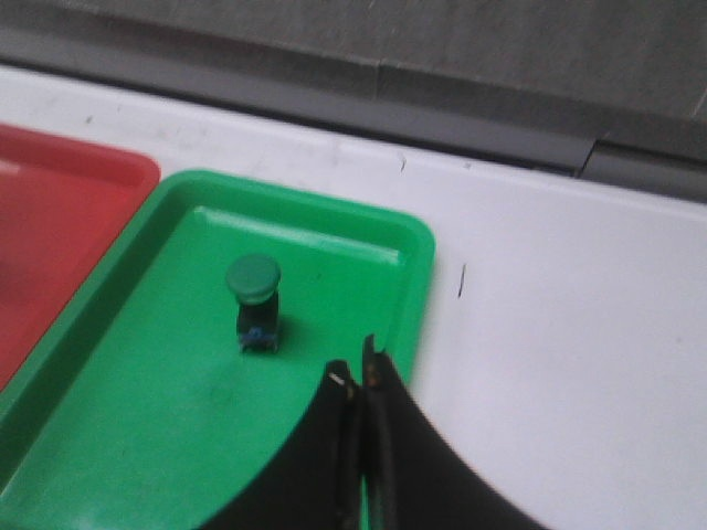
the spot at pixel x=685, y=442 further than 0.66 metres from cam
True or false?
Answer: false
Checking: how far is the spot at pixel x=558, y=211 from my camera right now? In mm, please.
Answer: approx. 549 millimetres
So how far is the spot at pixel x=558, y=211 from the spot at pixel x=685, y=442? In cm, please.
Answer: approx. 23.9 centimetres
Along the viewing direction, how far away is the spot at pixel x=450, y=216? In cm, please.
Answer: approx. 53.6 centimetres
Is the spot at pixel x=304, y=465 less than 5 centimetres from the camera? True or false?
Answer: false
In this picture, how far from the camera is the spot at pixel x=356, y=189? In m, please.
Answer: approx. 0.556 metres
